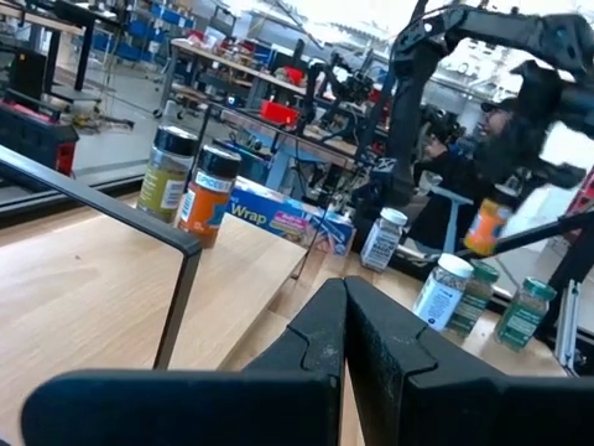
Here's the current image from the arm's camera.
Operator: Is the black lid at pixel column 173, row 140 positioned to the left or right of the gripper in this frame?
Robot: left
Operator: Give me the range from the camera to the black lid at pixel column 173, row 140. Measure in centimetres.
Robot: 42.5cm
